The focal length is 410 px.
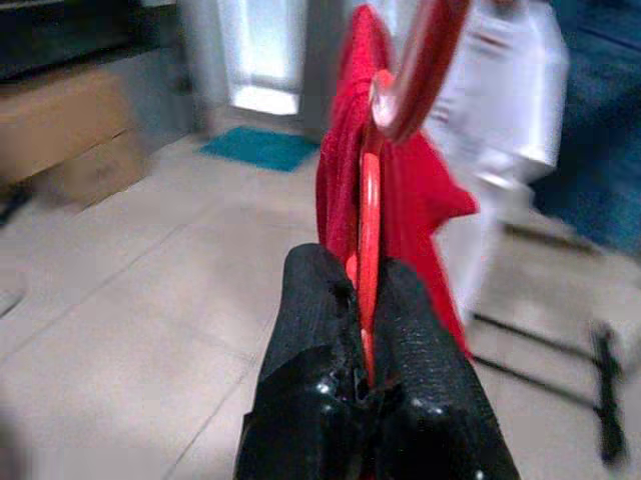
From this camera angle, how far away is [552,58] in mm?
549

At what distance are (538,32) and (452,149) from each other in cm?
24.3

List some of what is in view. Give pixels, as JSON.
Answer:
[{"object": "red hanger", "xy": [369, 215]}]

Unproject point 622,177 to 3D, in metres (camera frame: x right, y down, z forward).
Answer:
(0.435, -0.085, 0.580)

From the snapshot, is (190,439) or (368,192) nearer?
(368,192)

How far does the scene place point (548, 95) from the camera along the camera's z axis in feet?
1.82

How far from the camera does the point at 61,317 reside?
1.09 m

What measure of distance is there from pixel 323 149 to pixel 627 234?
0.65 meters

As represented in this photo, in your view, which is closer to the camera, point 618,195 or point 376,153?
point 376,153

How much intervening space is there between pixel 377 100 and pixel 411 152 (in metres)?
0.09

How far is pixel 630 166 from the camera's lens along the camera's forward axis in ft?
1.87

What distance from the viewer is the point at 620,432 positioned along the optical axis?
0.83m

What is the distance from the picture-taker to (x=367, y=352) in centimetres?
6.9

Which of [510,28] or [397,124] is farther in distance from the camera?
[510,28]

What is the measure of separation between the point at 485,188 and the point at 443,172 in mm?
539

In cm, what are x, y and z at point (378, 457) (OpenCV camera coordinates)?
(0.9, 3.4, 6.1)

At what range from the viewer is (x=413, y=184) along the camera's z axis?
13.4cm

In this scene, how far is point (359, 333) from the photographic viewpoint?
6.5 cm
